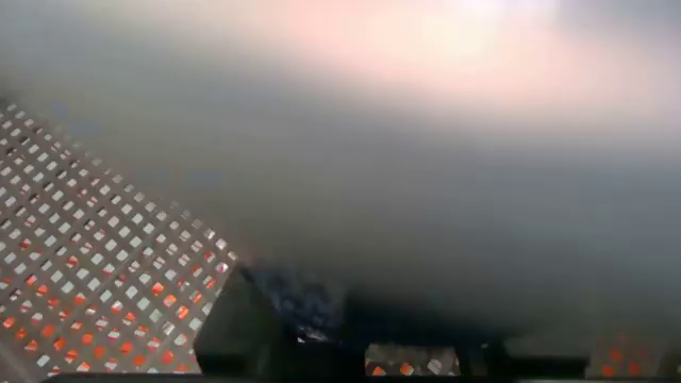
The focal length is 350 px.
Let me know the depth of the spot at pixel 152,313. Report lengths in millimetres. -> 203 mm.
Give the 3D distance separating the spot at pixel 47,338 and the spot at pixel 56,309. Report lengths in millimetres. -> 16 mm.
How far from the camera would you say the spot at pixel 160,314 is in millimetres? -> 203 mm.
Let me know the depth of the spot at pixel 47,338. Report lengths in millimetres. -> 197 mm.
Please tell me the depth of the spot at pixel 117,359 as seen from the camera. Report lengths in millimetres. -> 195 mm.
